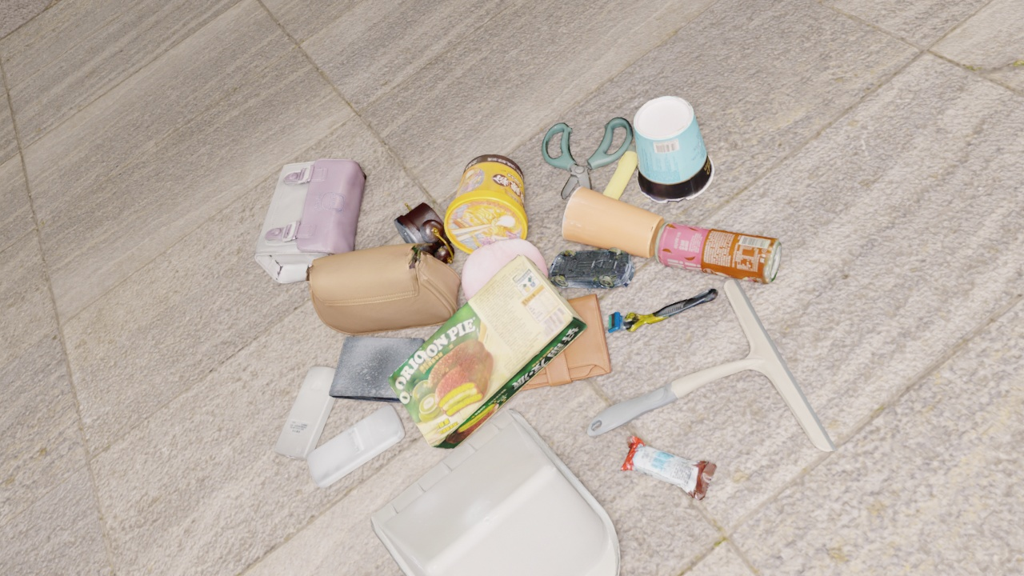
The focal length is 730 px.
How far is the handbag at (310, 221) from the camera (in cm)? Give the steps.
Opposite edges: (305, 162), (305, 280)
True size parallel to the image plane: about 19.4 cm
Size in the image = 280 - 162 = 118 px
Distance = focal length * true size / size in the image = 730 * 19.4 / 118 = 120.0 cm
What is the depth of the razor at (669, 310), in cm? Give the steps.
Opposite edges: (608, 323), (716, 297)
True size parallel to the image plane: about 14.1 cm
Size in the image = sqrt((716 - 608)^2 + (323 - 297)^2) = 111 px
Distance = focal length * true size / size in the image = 730 * 14.1 / 111 = 92.7 cm
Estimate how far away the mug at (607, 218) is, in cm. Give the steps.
Opposite edges: (564, 211), (657, 239)
True size parallel to the image plane: about 13.2 cm
Size in the image = sqrt((657 - 564)^2 + (239 - 211)^2) = 97 px
Distance = focal length * true size / size in the image = 730 * 13.2 / 97 = 99.3 cm
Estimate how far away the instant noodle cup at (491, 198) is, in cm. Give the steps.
Opposite edges: (484, 154), (484, 246)
True size parallel to the image plane: about 13.3 cm
Size in the image = 246 - 154 = 92 px
Distance = focal length * true size / size in the image = 730 * 13.3 / 92 = 105.5 cm
